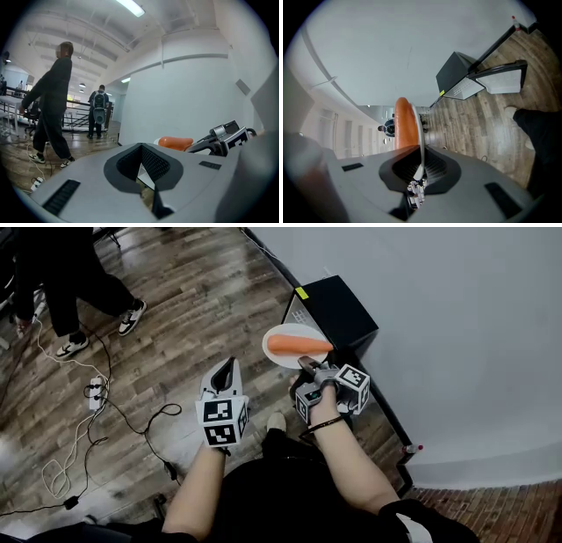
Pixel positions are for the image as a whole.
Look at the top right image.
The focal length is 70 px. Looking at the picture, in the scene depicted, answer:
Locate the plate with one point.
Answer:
(421, 144)

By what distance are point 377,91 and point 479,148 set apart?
5.874 feet

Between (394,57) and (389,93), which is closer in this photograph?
(394,57)

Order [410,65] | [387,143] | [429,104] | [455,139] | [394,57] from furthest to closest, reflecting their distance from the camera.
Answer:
[387,143] > [429,104] > [455,139] > [410,65] > [394,57]

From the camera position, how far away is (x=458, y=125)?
1.035m

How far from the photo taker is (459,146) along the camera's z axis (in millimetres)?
967

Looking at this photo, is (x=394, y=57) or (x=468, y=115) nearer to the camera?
(x=394, y=57)

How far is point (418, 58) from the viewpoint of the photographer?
1.930ft

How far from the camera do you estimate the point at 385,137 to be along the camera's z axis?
5.201 m

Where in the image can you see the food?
(404, 126)

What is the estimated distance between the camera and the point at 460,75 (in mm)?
466

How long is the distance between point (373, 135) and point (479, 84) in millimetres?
6149

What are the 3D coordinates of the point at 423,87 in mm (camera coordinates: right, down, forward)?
(22, -406, 1083)

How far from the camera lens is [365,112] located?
173.4 cm

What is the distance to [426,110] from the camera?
230.8 centimetres

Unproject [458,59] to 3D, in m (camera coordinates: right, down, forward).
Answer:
(0.327, -0.473, 0.460)

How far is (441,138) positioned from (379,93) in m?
1.625

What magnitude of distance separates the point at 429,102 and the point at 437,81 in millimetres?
831

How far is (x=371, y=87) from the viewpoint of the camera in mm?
873
